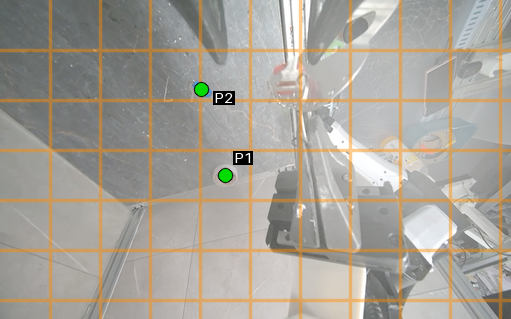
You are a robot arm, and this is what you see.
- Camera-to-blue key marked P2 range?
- 0.468 m.
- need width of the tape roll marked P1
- 0.093 m.
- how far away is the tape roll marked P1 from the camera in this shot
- 0.691 m.
